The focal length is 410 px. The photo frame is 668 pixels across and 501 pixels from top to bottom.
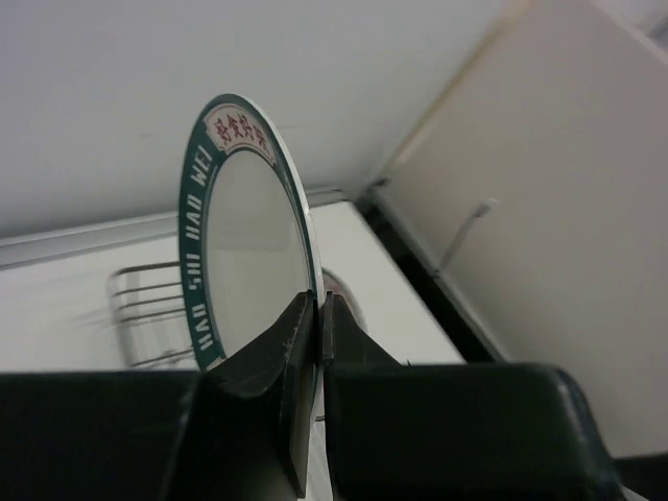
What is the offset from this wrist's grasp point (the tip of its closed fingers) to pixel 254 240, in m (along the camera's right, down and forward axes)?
(-0.033, -0.023, 0.045)

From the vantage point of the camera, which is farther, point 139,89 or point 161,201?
point 161,201

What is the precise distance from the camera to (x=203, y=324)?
0.770ft

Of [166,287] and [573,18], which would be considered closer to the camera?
[166,287]

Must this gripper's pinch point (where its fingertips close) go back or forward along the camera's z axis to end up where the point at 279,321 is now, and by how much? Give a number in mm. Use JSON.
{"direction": "back", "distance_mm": 38}

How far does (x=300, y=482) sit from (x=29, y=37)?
45.6 cm

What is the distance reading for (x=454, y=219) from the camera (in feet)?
3.208

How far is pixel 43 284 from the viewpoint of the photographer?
20.12 inches

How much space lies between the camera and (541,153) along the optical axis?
2.651 ft

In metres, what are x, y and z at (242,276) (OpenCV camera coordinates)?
(-0.048, 0.013, 0.206)

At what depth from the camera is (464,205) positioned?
949 millimetres

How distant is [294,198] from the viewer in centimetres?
14.6

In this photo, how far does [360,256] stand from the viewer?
85.3 cm

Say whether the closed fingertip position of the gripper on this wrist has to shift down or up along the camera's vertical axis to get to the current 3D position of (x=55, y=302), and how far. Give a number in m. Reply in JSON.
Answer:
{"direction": "down", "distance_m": 0.045}

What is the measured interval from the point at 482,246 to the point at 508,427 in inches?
38.10

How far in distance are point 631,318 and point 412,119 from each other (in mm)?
604

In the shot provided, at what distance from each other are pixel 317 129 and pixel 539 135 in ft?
1.432

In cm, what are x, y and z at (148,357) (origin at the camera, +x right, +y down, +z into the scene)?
(-24.3, 13.7, 52.1)

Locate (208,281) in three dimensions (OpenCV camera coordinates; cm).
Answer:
(-7.3, 1.7, 23.1)

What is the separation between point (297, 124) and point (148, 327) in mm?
404

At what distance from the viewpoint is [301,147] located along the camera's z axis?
77.1cm

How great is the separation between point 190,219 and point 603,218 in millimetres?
786

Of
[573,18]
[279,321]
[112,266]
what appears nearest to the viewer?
[279,321]

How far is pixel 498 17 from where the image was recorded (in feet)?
2.582

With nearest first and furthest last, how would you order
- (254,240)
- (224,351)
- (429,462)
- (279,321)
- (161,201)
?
(429,462), (279,321), (254,240), (224,351), (161,201)

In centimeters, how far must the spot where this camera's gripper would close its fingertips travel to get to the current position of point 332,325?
4.1

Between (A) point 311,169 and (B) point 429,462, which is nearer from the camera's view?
(B) point 429,462
